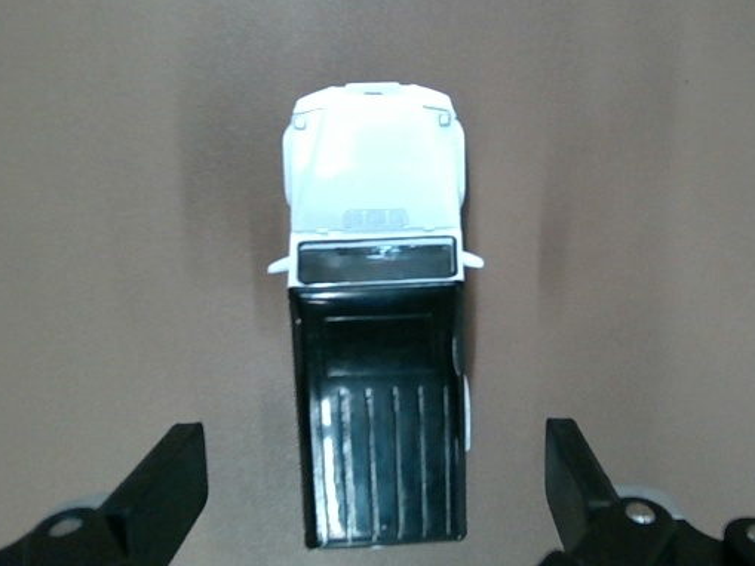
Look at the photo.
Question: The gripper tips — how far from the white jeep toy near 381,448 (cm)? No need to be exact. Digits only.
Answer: 2

